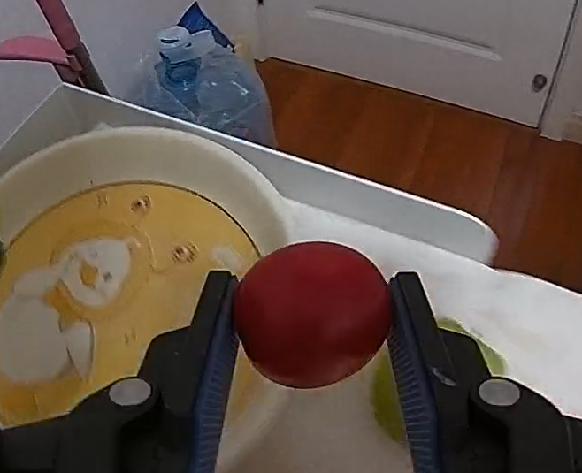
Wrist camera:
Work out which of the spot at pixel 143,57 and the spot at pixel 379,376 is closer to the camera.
the spot at pixel 379,376
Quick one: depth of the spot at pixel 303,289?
0.108 metres
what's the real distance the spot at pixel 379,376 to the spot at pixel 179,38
0.727 metres
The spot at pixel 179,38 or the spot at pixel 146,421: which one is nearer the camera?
the spot at pixel 146,421
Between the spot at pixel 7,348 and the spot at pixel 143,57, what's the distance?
0.929 metres
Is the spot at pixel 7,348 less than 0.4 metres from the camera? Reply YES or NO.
YES
